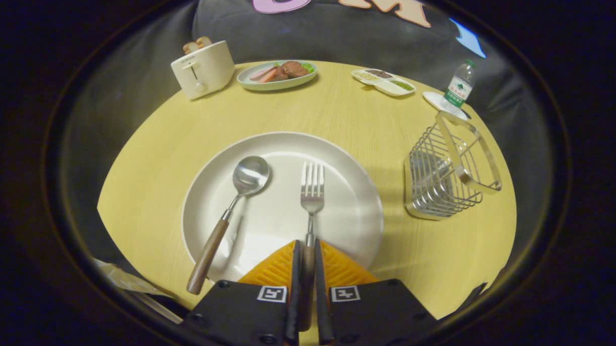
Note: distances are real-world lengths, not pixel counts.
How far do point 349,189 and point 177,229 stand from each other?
9.38 inches

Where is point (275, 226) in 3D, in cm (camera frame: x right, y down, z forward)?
(-3.5, 6.5, 16.6)

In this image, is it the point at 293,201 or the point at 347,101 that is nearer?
the point at 293,201

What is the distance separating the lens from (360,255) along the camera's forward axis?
135 millimetres

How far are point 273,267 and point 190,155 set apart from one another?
10.16 inches

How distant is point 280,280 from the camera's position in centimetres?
7.8

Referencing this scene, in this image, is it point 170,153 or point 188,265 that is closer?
point 188,265

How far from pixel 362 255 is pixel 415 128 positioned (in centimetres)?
28.2

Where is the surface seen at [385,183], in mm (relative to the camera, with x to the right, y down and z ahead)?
(102, 16, 202)

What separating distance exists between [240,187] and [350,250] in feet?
0.467

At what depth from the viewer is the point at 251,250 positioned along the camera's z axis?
0.493 feet

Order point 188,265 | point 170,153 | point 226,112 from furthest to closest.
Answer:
point 226,112
point 170,153
point 188,265

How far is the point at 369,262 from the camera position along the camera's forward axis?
0.392 feet

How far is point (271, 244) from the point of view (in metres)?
0.155

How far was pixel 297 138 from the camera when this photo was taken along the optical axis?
20.4 centimetres

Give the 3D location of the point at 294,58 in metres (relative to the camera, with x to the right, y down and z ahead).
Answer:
(-0.058, -0.554, 0.533)

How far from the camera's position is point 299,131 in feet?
0.854

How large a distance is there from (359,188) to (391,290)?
0.427ft

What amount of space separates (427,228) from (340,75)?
46.8 cm

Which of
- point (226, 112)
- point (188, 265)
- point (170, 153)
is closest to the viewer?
point (188, 265)

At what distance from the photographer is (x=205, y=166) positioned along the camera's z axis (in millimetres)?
171

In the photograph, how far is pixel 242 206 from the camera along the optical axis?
6.97 inches

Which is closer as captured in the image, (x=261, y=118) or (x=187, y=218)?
(x=187, y=218)
